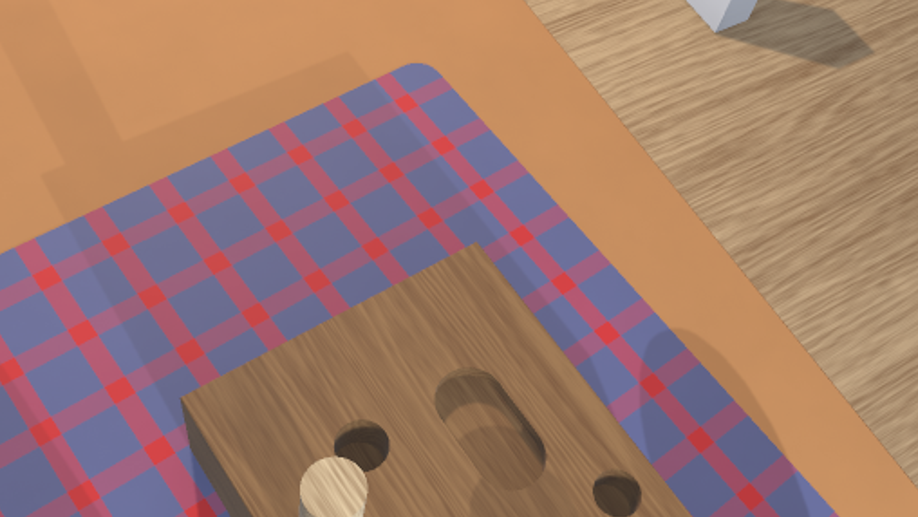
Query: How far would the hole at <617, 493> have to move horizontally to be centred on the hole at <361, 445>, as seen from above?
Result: approx. 0.112 meters
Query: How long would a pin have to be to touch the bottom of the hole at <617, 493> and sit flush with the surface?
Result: approx. 0.020 meters
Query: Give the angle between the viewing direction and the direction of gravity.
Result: approx. 32 degrees
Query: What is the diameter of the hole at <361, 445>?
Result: approx. 0.024 meters
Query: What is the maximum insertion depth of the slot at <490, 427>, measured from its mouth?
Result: approx. 0.008 meters
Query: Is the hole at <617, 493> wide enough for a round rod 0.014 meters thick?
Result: yes
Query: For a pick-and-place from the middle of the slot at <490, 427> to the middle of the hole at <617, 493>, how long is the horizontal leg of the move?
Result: approx. 0.062 meters
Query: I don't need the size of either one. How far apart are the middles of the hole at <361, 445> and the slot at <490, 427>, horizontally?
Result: approx. 0.057 meters
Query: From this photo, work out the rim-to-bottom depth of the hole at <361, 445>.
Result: approx. 0.026 meters
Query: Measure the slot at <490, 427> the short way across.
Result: approx. 0.032 meters
